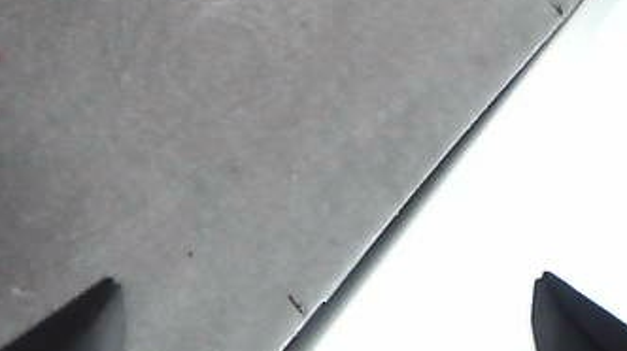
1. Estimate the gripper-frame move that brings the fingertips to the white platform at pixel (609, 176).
137 millimeters right; 117 millimeters down; 280 millimeters forward
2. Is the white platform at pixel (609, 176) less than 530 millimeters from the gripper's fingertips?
yes
